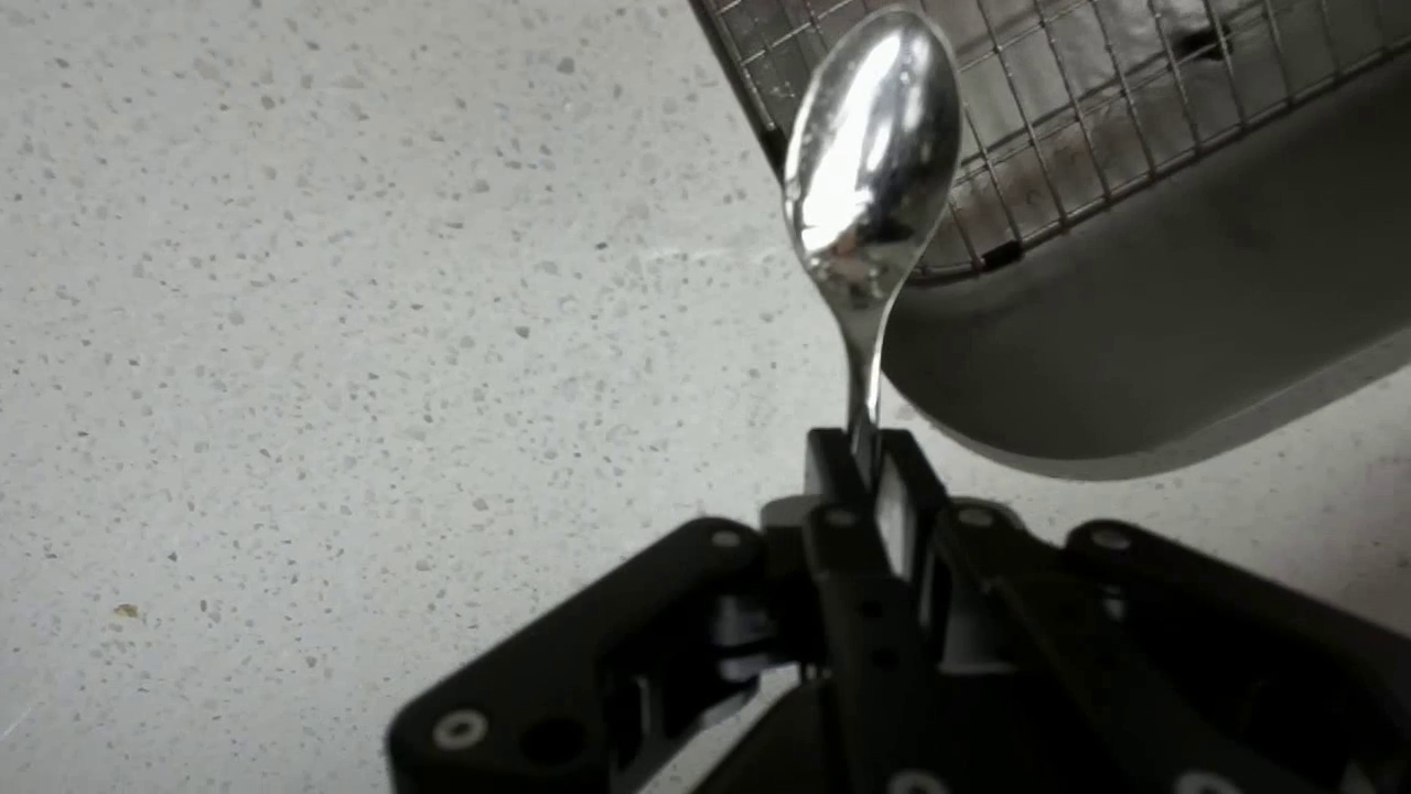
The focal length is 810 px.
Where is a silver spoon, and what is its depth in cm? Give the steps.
Pixel: (876, 145)
Endpoints: (784, 212), (925, 250)
Span in the image = √((925 − 784)² + (250 − 212)²) = 146 px
Physical span ≈ 2.9 cm
Distance from the camera = focal length × physical span / span in the image = 810 × 2.9 / 146 = 16.1 cm
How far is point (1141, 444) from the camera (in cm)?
29.0
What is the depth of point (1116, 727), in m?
0.076
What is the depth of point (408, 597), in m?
0.272
